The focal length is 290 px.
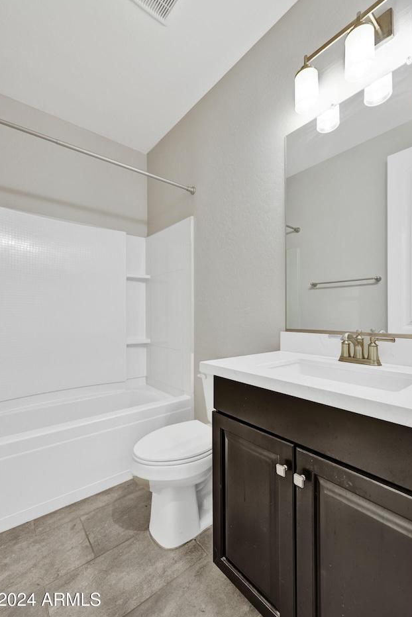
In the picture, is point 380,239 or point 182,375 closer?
point 380,239

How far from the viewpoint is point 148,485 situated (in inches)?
52.9

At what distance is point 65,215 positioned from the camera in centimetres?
235

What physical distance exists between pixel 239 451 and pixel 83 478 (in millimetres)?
1183

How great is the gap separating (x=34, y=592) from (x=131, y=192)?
2.70m

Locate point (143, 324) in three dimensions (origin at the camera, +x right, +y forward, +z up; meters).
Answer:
(-0.60, 2.77, -0.15)

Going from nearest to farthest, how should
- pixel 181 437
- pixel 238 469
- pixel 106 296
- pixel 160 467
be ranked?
pixel 238 469 < pixel 160 467 < pixel 181 437 < pixel 106 296

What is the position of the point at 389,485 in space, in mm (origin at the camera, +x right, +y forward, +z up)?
(410, 644, -397)

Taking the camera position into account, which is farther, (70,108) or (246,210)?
(70,108)

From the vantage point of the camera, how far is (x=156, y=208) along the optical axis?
105 inches

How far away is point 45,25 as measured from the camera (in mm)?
1583

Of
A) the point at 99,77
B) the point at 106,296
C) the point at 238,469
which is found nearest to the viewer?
the point at 238,469

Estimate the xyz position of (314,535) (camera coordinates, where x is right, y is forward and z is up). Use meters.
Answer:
(0.29, 0.78, -0.61)

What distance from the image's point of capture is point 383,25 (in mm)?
1128

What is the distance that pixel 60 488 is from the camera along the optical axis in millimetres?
1623

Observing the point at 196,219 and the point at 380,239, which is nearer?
the point at 380,239

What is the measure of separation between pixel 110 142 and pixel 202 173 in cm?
107

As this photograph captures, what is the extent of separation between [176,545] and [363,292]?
1418mm

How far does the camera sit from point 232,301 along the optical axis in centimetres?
184

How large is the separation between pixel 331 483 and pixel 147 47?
2297 millimetres

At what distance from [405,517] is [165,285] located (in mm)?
2129

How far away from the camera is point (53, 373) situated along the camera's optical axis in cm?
218

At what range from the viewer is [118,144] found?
8.60 feet
